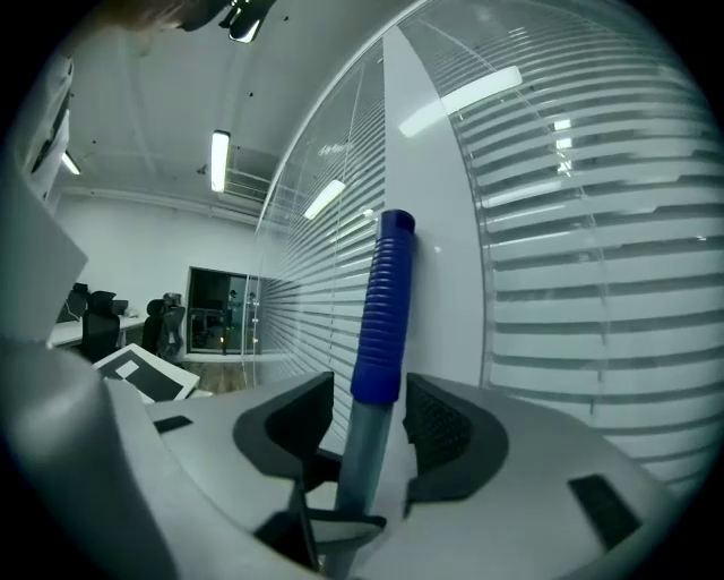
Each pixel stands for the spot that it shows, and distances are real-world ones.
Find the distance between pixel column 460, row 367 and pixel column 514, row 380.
Approximately 46 mm
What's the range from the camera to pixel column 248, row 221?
Approximately 3015 mm
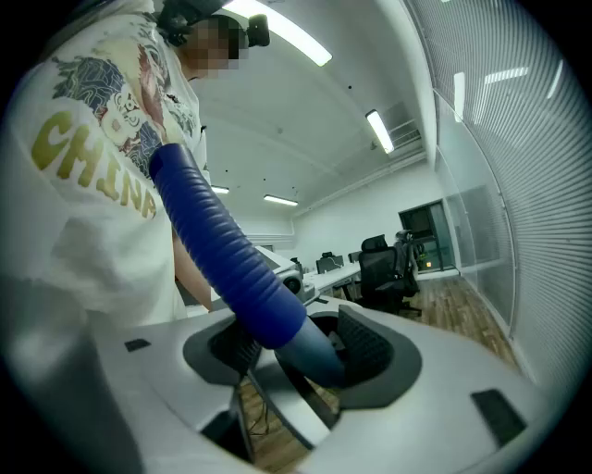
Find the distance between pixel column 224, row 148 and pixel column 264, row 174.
Approximately 1354 mm
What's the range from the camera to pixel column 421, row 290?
Approximately 2213 mm
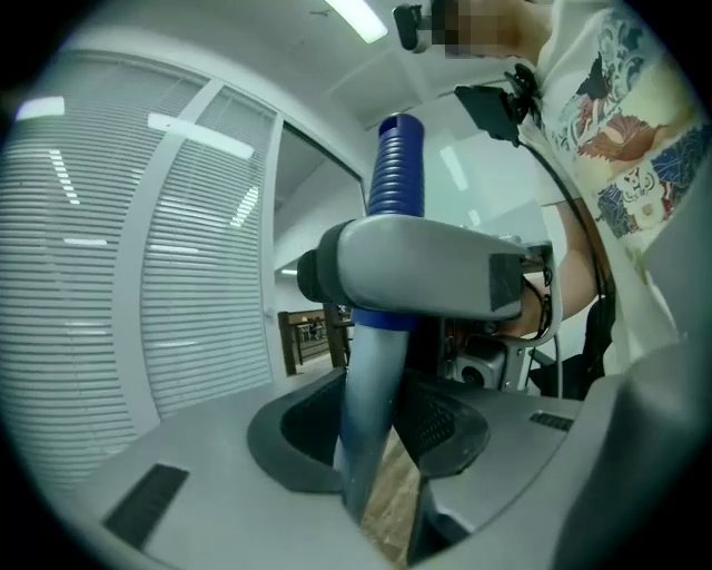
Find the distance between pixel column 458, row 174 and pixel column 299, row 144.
Approximately 2384 mm
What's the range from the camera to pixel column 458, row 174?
Approximately 1004 mm
